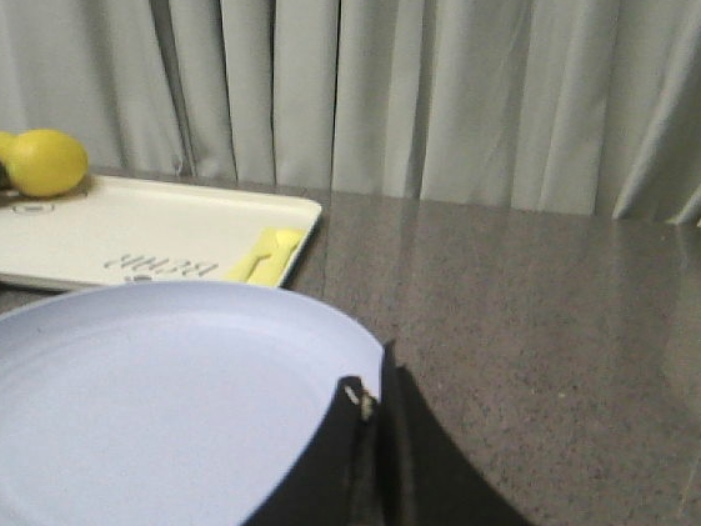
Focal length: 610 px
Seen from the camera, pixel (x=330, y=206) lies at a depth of 0.697m.
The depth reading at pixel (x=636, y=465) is 0.312m.
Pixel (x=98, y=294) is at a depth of 0.384m.
